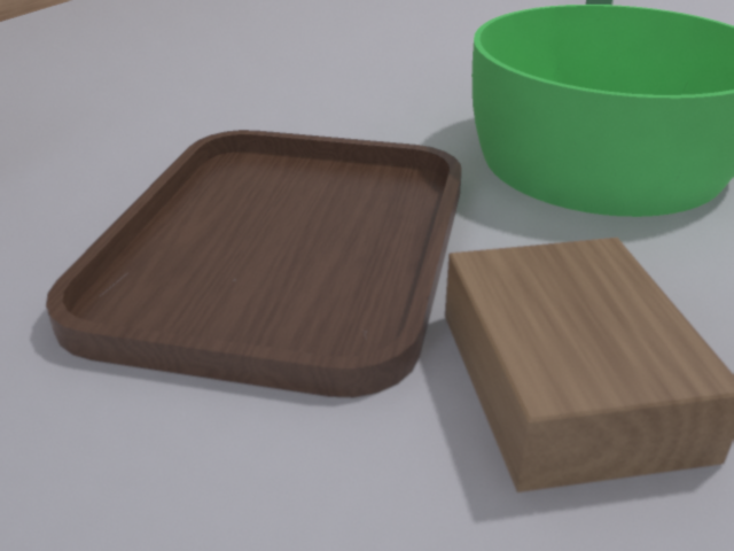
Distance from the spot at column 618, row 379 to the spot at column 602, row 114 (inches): 5.2 inches
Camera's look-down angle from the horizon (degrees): 34°
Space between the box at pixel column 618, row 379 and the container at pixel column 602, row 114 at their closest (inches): 2.2 inches
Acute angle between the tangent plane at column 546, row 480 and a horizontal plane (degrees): 90°
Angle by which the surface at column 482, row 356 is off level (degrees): 90°
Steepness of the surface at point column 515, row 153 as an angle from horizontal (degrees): 78°
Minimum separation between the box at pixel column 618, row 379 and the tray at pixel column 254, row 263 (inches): 0.2 inches
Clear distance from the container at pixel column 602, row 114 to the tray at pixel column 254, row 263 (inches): 0.6 inches
